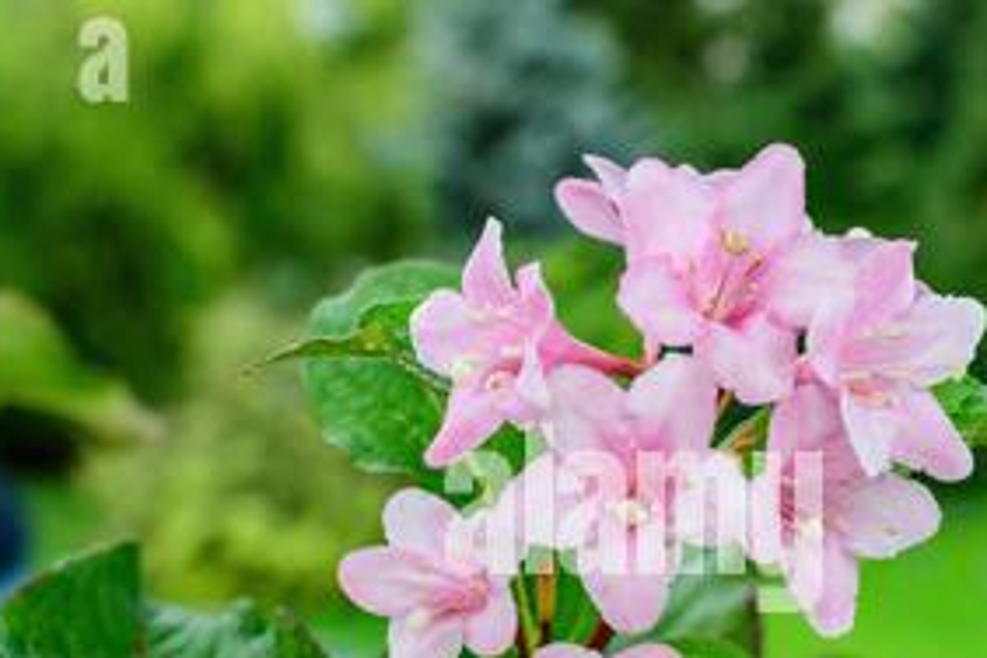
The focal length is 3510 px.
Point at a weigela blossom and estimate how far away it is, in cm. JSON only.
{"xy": [663, 453], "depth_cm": 41.8}
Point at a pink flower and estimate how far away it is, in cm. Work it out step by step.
Pixel: (628, 484)
Edges: (600, 610), (659, 362)
Size in pixels = sqrt((659 - 600)^2 + (610 - 362)^2) = 255 px
Real size ≈ 3.0 cm
Depth = focal length * real size / size in pixels = 3510 * 3.0 / 255 = 41.3 cm
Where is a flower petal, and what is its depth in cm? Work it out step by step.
Pixel: (768, 197)
Edges: (750, 243), (789, 145)
Size in pixels = sqrt((789 - 750)^2 + (243 - 145)^2) = 105 px
Real size ≈ 1.3 cm
Depth = focal length * real size / size in pixels = 3510 * 1.3 / 105 = 43.5 cm
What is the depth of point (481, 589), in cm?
43.6
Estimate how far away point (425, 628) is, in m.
0.44
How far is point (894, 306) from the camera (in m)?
0.43
